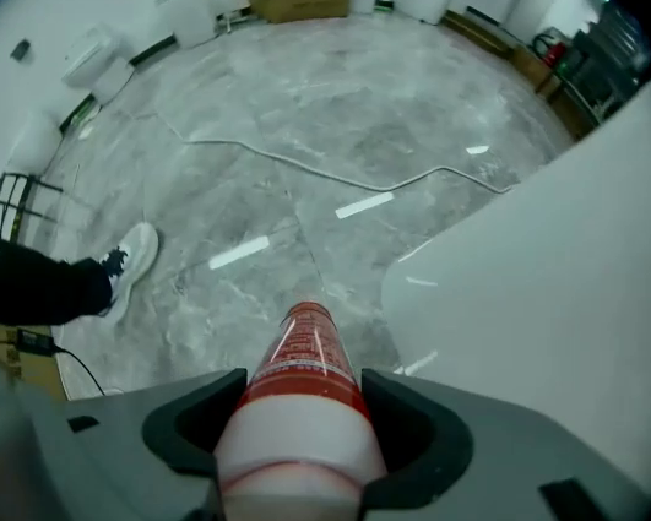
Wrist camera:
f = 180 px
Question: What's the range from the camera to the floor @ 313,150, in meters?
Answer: ~0.440 m.

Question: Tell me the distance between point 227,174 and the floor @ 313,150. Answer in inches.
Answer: ~8.9 in.

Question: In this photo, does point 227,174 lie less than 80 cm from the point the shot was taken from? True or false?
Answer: True.

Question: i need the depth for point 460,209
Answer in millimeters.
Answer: ~426 mm.

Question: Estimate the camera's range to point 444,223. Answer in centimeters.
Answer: ~41.2 cm.

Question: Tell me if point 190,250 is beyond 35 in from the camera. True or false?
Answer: False.

